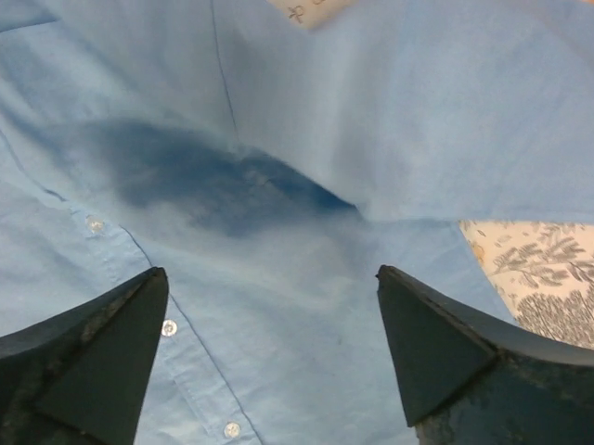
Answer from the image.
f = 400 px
Depth of the point at <587, 276> from the viewer? 30.9 centimetres
Measure the point at <555, 41> to the point at <587, 276>, straight line. 17.0 centimetres
How far is the point at <396, 126> from me, looking through this camera? 26.9 centimetres
What's the depth to the point at <555, 41>? 27.4 centimetres
Judge whether the point at <507, 167> lies more than 20 centimetres away from the camera. yes
I want to know how far the point at <480, 344> is from the camera. 7.9 centimetres
Could you work out the distance between the point at <507, 167> and the point at <126, 398>? 27.5 centimetres
What's the range from the camera to the point at <126, 398>? 10.8 centimetres
